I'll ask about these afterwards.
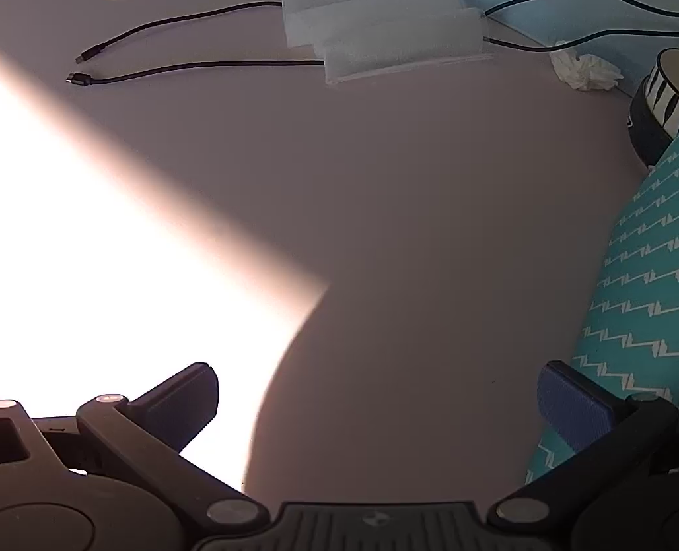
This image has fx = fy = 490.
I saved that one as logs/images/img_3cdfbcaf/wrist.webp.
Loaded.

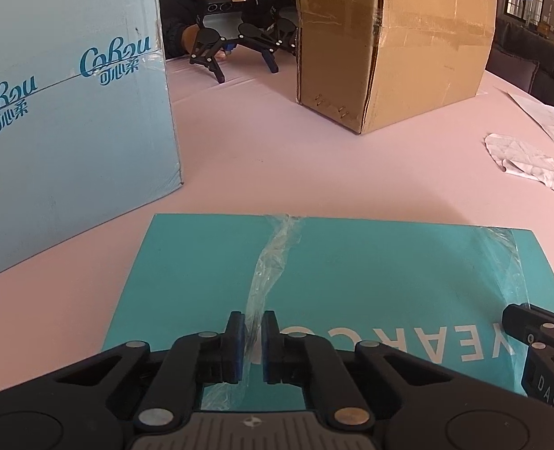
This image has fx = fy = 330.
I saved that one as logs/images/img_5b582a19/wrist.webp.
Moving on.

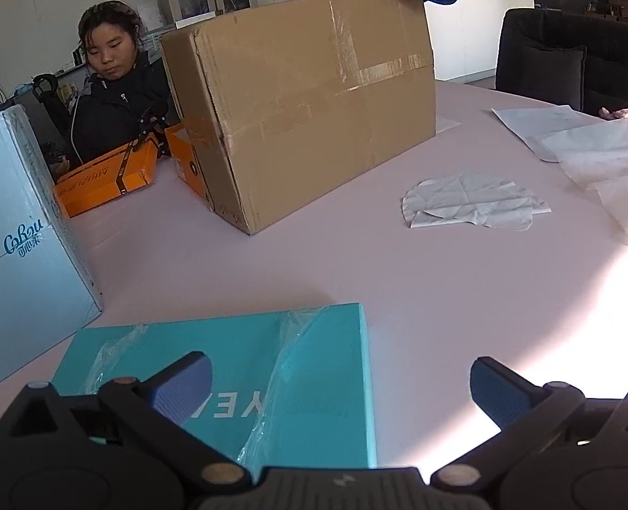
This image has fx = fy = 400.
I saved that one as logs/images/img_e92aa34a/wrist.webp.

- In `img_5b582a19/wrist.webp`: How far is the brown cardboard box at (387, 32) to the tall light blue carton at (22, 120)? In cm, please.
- In the real scene, the brown cardboard box at (387, 32) and the tall light blue carton at (22, 120) are separated by 34.6 cm, point to point.
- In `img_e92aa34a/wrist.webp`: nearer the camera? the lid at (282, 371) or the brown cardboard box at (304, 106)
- Out of the lid at (282, 371) and the brown cardboard box at (304, 106), closest to the camera is the lid.
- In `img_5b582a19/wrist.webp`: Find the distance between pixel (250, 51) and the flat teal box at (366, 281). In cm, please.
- The 3D distance between pixel (250, 51) and the flat teal box at (366, 281) comes to 64.9 cm.
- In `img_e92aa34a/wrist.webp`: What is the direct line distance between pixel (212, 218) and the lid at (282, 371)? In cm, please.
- In the real scene, pixel (212, 218) and the lid at (282, 371) are separated by 34.9 cm, point to point.
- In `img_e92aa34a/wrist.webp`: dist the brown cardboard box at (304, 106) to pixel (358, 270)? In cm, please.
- The 3D distance between the brown cardboard box at (304, 106) and pixel (358, 270) comes to 22.6 cm.
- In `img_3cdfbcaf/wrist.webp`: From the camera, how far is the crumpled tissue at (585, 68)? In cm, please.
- The distance between the lens and the crumpled tissue at (585, 68) is 34.5 cm.
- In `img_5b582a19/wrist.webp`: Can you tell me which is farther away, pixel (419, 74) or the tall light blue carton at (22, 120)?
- Looking at pixel (419, 74) and the tall light blue carton at (22, 120), the one further back is pixel (419, 74).
